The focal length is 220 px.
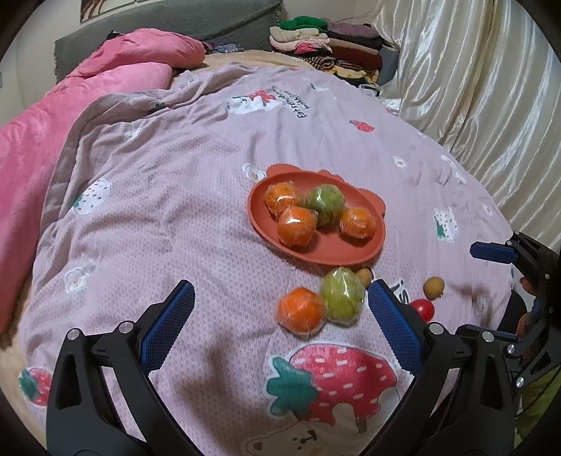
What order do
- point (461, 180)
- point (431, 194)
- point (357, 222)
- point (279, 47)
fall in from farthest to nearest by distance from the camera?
1. point (279, 47)
2. point (461, 180)
3. point (431, 194)
4. point (357, 222)

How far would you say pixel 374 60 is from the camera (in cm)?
130.2

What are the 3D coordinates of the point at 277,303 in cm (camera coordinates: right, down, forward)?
(-0.2, 6.8, 17.6)

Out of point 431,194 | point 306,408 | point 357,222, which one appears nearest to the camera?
point 306,408

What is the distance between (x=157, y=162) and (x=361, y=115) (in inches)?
19.02

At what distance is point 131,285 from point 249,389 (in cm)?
13.3

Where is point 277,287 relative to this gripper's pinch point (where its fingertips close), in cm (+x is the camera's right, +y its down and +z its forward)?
(-0.2, 2.2, 5.6)

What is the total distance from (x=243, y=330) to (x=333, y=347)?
0.255 feet

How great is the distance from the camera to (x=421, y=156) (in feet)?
1.231

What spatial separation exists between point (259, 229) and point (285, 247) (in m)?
0.032

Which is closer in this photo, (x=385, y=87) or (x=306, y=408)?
(x=306, y=408)

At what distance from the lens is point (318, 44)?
1.180 metres

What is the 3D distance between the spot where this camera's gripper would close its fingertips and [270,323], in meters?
0.057

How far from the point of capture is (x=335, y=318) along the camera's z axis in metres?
0.166

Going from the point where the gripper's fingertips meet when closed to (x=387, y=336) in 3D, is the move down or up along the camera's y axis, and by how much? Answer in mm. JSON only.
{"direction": "down", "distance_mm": 18}

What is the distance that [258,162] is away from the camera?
0.950 ft

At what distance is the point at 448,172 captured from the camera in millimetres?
365

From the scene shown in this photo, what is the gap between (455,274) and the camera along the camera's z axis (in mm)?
207

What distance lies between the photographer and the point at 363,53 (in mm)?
1261

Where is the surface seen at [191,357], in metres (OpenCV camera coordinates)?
(-0.066, 0.099, 0.128)

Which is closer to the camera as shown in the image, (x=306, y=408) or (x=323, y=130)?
(x=306, y=408)

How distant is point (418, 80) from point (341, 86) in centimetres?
92.7

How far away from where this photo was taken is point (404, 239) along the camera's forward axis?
9.18 inches

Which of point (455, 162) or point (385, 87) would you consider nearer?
point (455, 162)

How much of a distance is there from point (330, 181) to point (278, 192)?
84 mm

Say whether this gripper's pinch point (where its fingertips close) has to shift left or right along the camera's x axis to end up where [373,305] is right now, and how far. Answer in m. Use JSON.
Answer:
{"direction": "right", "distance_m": 0.050}

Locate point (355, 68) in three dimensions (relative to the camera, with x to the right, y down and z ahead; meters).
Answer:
(0.610, -1.269, 1.343)
